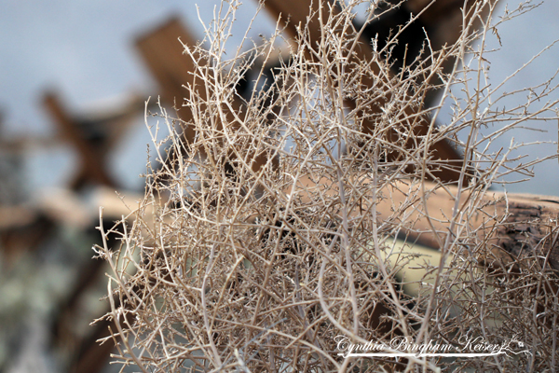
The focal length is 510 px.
Prompt: The weathered wood beam at column 77, row 142 vs the spot at column 6, row 163, which is nearer the lens?
Response: The weathered wood beam at column 77, row 142.

Prompt: The wooden plank at column 171, row 66 vs the spot at column 509, row 303, which is nearer the lens?
Response: The spot at column 509, row 303.

Prompt: The spot at column 163, row 31 vs the spot at column 98, row 172, which is nearer the lens?
Response: The spot at column 163, row 31.

Prompt: How far is the wooden plank at column 171, row 66 to the weathered wood beam at column 77, row 142?
Response: 1.03 meters.

Prompt: Quick check: how far is the spot at column 163, row 31 from the spot at column 98, row 172?
Response: 1.07 meters.

